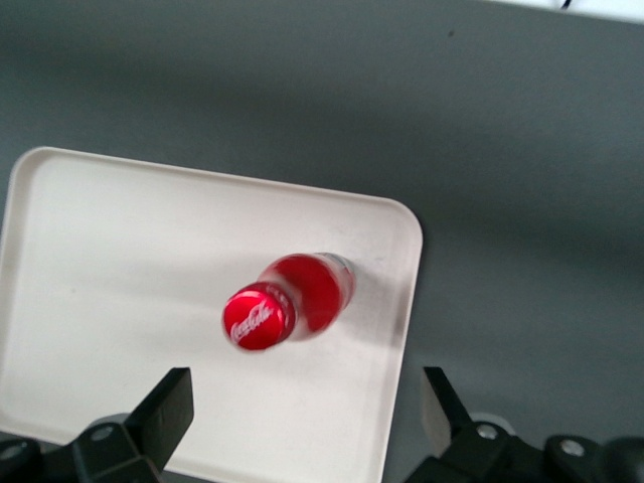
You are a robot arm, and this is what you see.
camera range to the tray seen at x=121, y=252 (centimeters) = 36.3
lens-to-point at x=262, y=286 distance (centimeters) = 18.9
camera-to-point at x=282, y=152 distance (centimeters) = 35.0
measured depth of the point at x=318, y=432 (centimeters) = 34.5
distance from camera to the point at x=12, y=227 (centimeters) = 37.1
